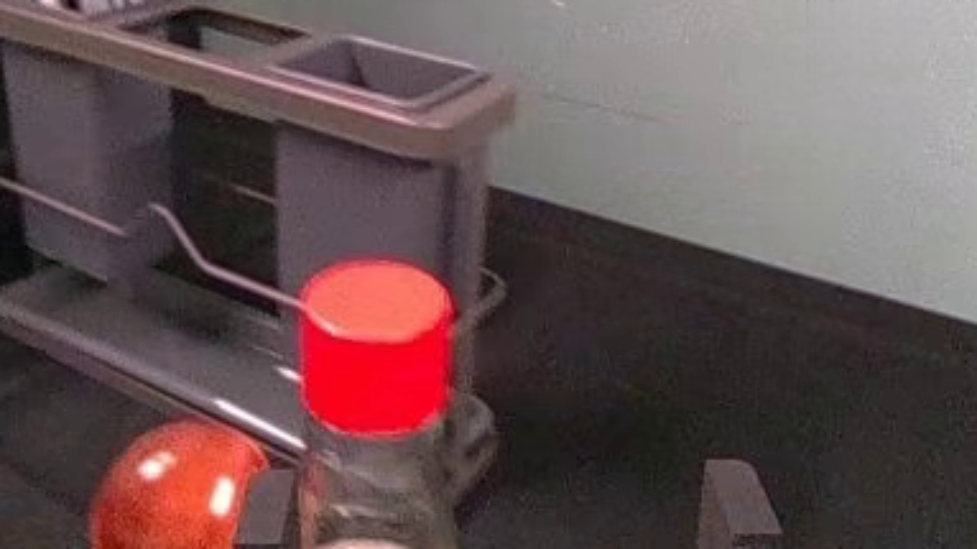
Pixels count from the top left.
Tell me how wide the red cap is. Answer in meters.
0.03m
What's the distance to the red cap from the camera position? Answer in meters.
0.19m
